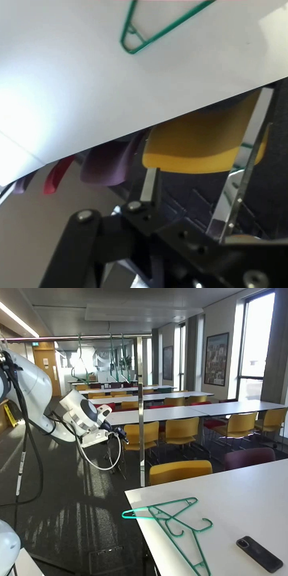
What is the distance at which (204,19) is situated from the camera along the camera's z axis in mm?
480

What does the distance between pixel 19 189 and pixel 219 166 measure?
6.709 ft

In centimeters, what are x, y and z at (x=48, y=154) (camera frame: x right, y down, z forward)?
(-47.8, 5.2, 146.7)

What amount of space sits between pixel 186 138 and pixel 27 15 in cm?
56.4

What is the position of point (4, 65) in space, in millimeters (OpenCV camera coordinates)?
(-452, -258, 969)

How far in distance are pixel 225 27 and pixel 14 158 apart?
5.437 feet

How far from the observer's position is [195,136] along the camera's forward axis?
92.5 cm

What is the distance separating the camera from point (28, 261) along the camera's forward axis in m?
2.947

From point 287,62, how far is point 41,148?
4.150ft

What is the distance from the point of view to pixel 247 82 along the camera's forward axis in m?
0.533

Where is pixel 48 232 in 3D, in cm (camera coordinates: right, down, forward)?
(-101.4, 95.6, 311.5)

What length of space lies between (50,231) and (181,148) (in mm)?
2659

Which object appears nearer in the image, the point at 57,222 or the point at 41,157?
the point at 41,157

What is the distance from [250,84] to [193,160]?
1.234ft

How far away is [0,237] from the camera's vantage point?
287.9cm

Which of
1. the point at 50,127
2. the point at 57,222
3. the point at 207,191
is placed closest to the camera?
the point at 50,127

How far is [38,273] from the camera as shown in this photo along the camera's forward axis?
2.967 meters

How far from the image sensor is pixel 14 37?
0.815 m

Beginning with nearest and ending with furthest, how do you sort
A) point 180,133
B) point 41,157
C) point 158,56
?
1. point 158,56
2. point 180,133
3. point 41,157

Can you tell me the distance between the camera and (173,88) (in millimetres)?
650

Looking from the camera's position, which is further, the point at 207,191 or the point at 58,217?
the point at 58,217

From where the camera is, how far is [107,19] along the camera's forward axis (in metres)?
0.592
